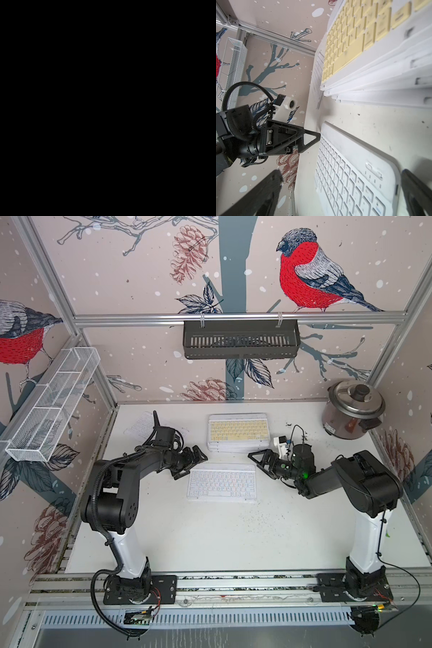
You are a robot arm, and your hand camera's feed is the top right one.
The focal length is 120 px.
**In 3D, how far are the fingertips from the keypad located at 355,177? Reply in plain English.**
Distance from the fingertips to the keypad located at 355,177: 8.1 centimetres.

